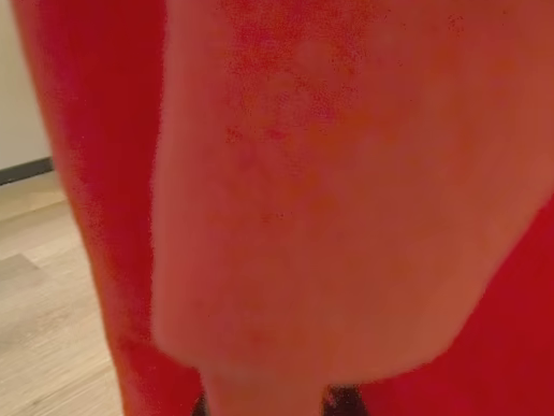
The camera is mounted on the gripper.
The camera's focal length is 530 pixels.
In this picture, how far from the camera is the point at <16, 354>? (in m) -> 0.819
camera to the point at <73, 261> distance pls
(in m) -> 1.058
How far is the point at <46, 215> from where the picture was taken? (in m) -> 1.251
Is the point at <15, 106> less than 0.6m away from where the picture was taken? (yes/no) -> no
